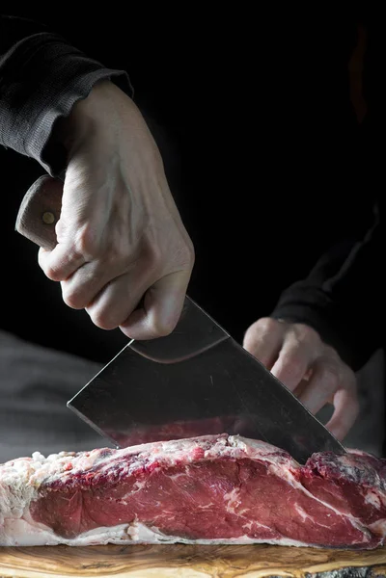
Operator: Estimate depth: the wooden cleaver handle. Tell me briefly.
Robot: The distance from the camera to the wooden cleaver handle is 564 mm.
